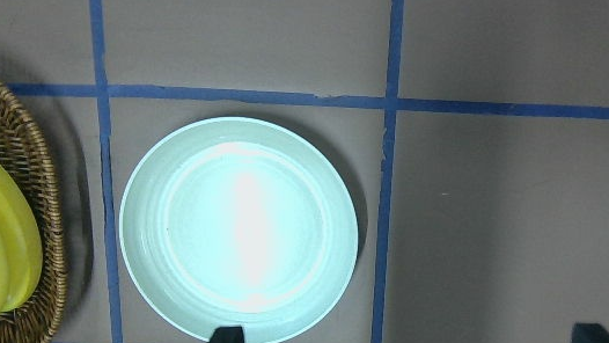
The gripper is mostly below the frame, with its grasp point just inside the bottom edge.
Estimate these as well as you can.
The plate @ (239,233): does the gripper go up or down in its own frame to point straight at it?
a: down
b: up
a

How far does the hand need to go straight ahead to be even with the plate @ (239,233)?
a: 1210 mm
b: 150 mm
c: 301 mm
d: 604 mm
c

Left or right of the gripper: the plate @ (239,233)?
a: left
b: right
a

